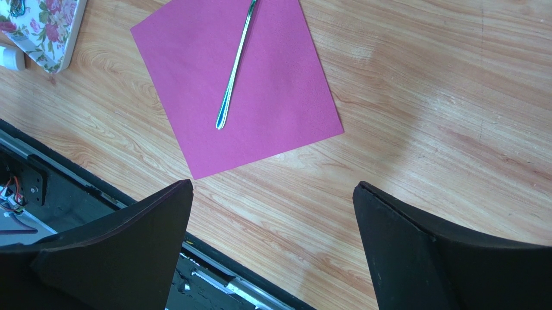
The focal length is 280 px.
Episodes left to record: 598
Q: does the spot at (421,129) sit further than 50 centimetres away from the lens
True or false?
A: False
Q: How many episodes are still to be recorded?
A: There are 598 episodes still to be recorded.
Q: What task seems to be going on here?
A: Setting a table
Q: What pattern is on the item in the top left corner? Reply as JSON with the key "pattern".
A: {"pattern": "floral"}
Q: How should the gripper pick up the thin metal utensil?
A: Close the fingers gently across its narrow handle and lift it straight up.
